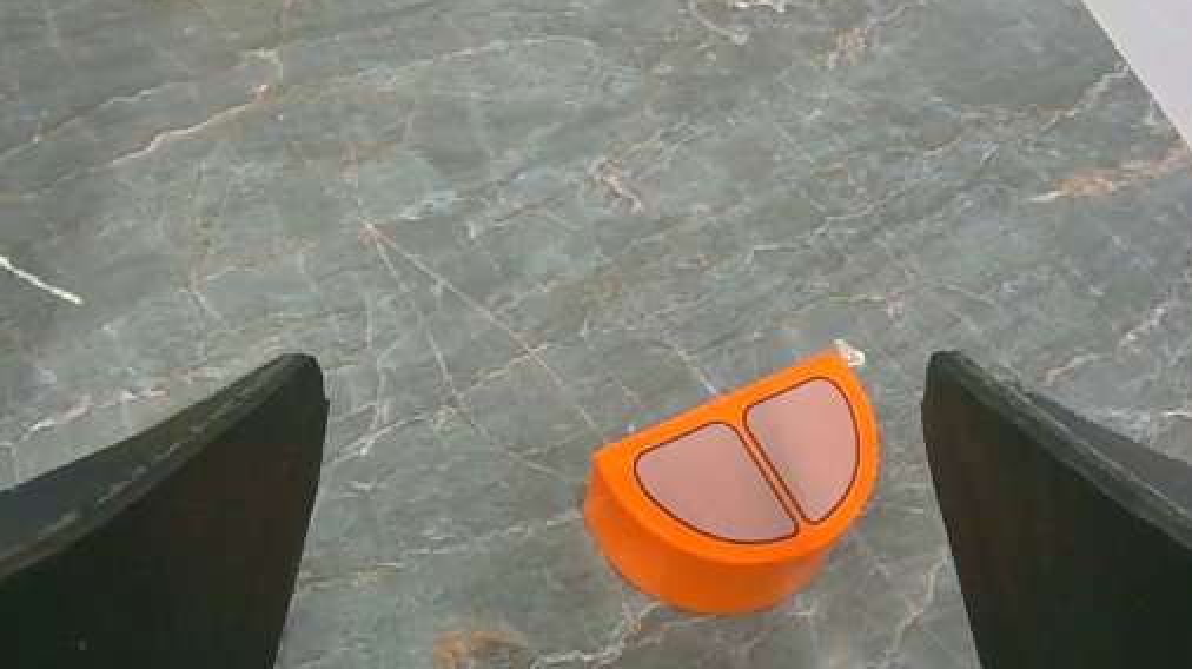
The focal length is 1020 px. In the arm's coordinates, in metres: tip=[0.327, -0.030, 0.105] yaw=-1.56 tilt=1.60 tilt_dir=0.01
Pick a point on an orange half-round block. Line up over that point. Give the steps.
Orange half-round block: at (726, 495)
Going straight down, the gripper lands at: (577, 621)
Gap right in the image ~ 0.027 m
Gap up in the image ~ 0.015 m
Image right, in the arm's axes = (cos(yaw), sin(yaw)) = (cos(-1.56), sin(-1.56)) = (0.011, -1.000)
Image up, in the arm's axes = (-sin(yaw), cos(yaw)) = (1.000, 0.011)
Move = gap right * image right + gap up * image up = 0.027 * (0.011, -1.000) + 0.015 * (1.000, 0.011) = (0.015, -0.027) m
Target = tip + move = (0.327, -0.030) + (0.015, -0.027) = (0.342, -0.057) m
Length of the move = sqrt(0.015**2 + (-0.027)**2) = 0.031 m
Already lined up (within 0.02 m)? 0.031 >= 0.02, so no
